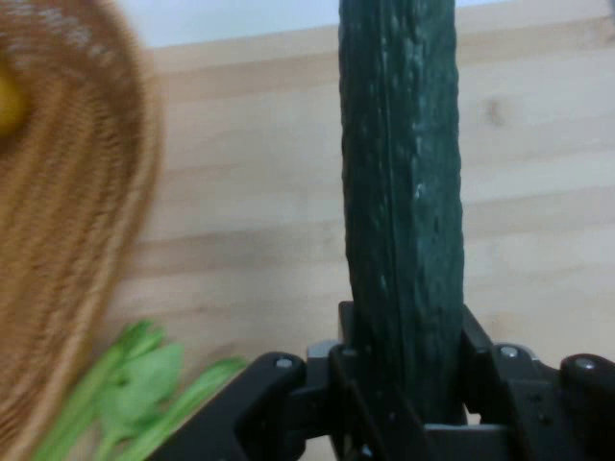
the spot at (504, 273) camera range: 36.6 cm
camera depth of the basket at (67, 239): 37.7 cm
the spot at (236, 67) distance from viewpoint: 40.2 cm
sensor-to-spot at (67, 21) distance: 37.7 cm
